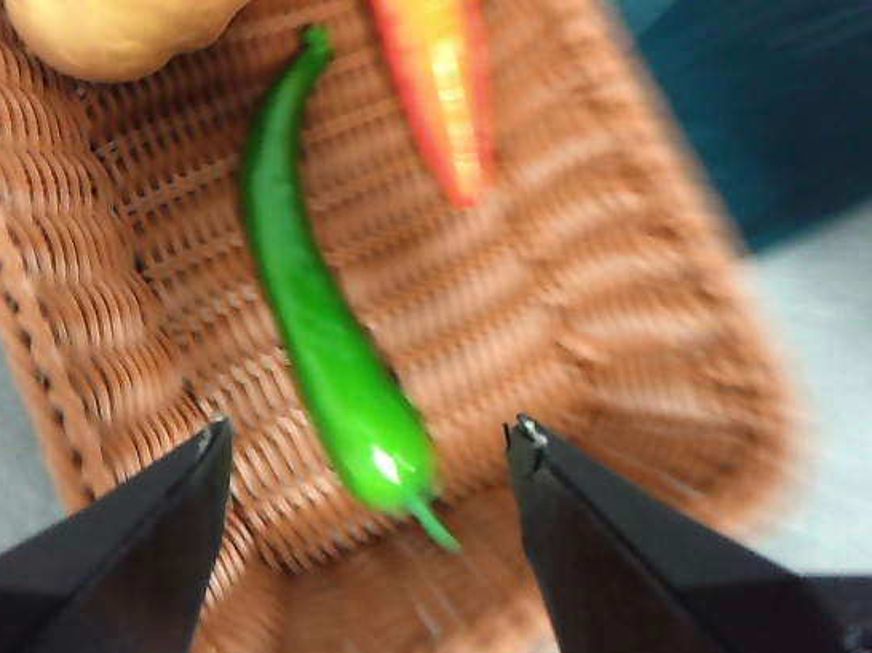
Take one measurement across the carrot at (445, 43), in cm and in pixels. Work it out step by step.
Actual span: about 3.4 cm
Endpoints: (387, 63), (486, 31)
Span in the image = sqrt((486 - 387)^2 + (63 - 31)^2) = 104 px
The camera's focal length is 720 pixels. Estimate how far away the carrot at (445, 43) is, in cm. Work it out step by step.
Distance from the camera = focal length * actual span / span in the image = 720 * 3.4 / 104 = 23.5 cm
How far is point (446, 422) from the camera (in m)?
0.25
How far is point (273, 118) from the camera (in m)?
0.24
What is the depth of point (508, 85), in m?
0.25
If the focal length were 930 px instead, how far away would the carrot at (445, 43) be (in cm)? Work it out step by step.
Distance from the camera = focal length * actual span / span in the image = 930 * 3.4 / 104 = 30.4 cm
